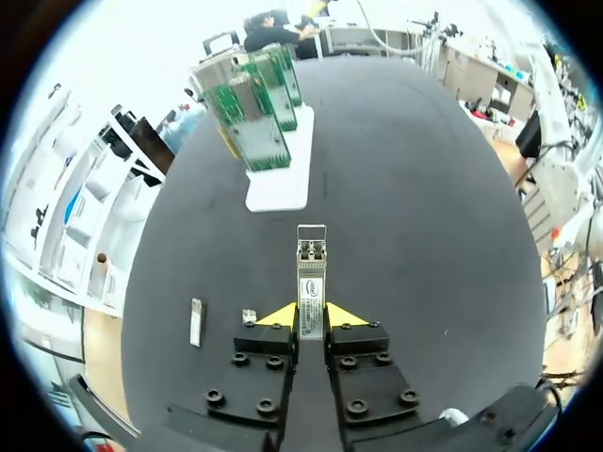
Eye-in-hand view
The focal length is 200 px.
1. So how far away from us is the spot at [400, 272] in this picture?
About 18.4cm.
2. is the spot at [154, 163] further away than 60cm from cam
Yes
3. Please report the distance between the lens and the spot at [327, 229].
About 22.0cm.
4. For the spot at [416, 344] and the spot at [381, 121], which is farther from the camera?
The spot at [381, 121].
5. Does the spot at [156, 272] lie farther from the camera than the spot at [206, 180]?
No
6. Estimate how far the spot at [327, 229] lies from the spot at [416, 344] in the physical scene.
Estimated: 15.6cm.
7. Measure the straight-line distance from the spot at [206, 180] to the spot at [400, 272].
Approximately 32.1cm.
